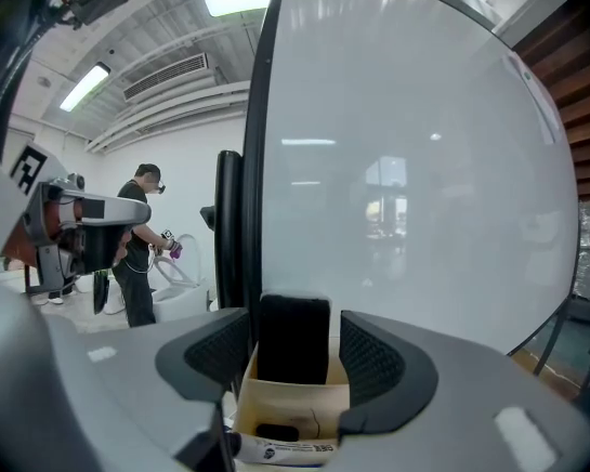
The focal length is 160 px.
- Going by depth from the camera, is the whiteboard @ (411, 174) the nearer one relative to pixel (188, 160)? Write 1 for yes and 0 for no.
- 1
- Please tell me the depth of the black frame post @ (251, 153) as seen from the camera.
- Depth: 132 mm.
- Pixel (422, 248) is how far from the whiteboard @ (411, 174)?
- Close to 71 mm.
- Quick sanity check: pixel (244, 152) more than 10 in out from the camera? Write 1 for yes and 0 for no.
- 0
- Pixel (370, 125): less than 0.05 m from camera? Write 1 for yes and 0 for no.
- 0
